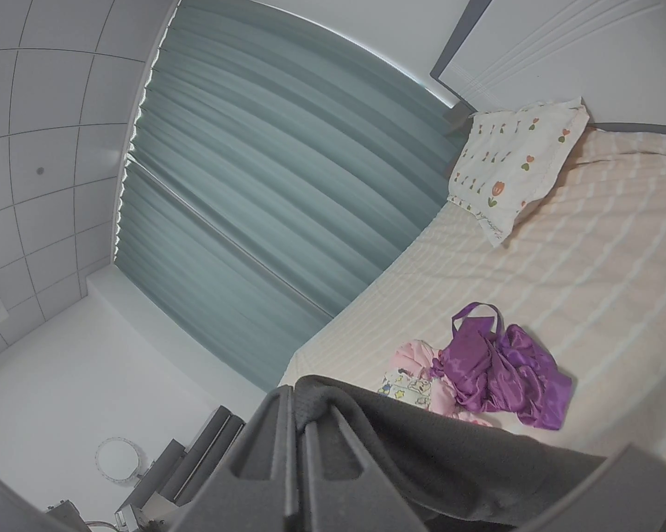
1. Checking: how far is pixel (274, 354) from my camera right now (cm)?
It's roughly 243.7 cm from the lens.
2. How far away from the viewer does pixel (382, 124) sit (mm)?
About 1373 mm.
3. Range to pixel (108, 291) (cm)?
Its depth is about 220.9 cm.
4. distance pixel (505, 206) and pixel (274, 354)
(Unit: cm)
Somewhere around 241.5 cm.
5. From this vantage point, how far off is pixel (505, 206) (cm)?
The depth is 58.1 cm.
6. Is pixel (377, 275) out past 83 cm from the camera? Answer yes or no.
yes
